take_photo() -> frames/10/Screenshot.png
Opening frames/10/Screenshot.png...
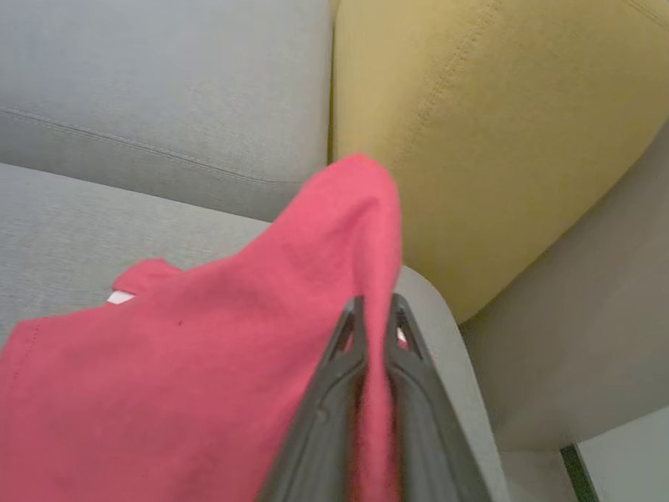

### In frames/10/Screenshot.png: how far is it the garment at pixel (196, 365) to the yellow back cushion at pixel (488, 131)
14.2 in

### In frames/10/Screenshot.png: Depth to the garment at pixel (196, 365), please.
5.9 in

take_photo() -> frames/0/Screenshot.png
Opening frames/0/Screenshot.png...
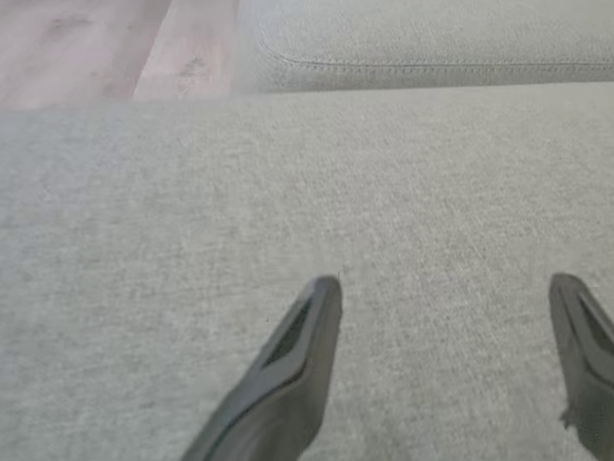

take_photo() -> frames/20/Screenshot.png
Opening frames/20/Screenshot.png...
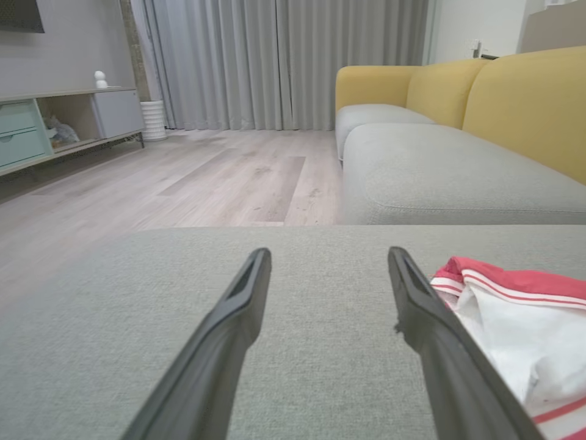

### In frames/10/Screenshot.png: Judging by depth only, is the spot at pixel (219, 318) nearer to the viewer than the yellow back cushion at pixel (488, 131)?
Yep

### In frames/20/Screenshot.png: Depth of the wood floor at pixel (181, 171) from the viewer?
81.9 in

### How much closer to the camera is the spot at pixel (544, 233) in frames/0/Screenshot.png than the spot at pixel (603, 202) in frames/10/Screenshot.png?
11.0 in

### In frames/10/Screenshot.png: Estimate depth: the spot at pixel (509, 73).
13.5 in

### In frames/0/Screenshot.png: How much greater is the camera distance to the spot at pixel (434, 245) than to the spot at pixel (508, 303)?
0.9 in

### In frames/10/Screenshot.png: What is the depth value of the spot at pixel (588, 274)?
17.0 in

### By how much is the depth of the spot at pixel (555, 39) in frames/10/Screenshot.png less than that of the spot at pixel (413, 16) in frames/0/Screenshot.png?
6.9 in

